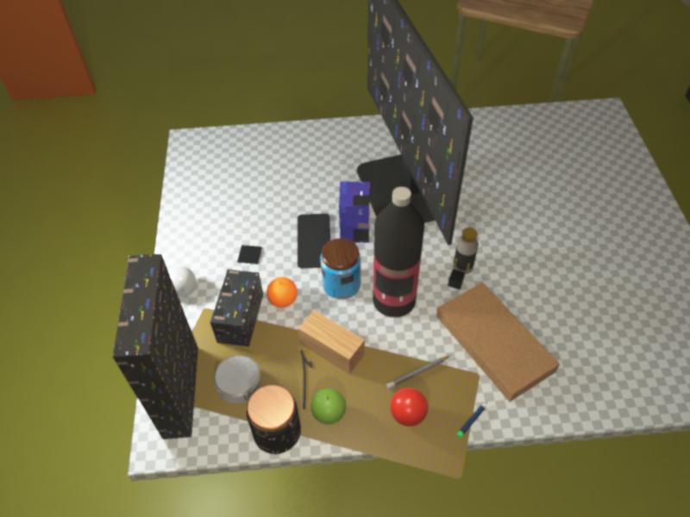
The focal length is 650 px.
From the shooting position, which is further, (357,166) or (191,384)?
(357,166)

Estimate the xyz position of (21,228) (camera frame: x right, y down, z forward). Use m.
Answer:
(-1.136, -0.105, 2.292)

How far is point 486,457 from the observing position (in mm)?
1753

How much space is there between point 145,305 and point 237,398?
289 mm

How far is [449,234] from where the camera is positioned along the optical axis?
1.252m

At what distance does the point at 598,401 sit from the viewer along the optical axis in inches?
46.43

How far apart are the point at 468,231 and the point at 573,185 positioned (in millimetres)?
380

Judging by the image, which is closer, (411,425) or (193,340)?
(411,425)

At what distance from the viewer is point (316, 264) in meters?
1.373

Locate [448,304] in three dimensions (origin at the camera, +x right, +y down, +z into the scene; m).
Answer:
(0.204, 0.090, 1.276)

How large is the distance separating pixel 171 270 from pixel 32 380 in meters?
0.912

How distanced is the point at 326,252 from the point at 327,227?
18.4 centimetres

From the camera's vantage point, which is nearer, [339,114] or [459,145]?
[459,145]

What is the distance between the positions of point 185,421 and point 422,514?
819 mm

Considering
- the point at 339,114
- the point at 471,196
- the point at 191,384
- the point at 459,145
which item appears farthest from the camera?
the point at 339,114

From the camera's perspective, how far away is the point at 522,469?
5.678 ft

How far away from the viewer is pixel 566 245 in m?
1.403

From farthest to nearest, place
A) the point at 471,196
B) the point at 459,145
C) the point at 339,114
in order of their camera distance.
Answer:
the point at 339,114, the point at 471,196, the point at 459,145

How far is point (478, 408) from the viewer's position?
116.5 cm

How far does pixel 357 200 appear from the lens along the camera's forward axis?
4.374ft

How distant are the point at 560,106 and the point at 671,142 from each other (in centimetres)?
106.7

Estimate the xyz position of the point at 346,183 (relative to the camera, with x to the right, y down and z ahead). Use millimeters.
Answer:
(3, -156, 1363)

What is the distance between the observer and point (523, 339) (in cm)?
122.3
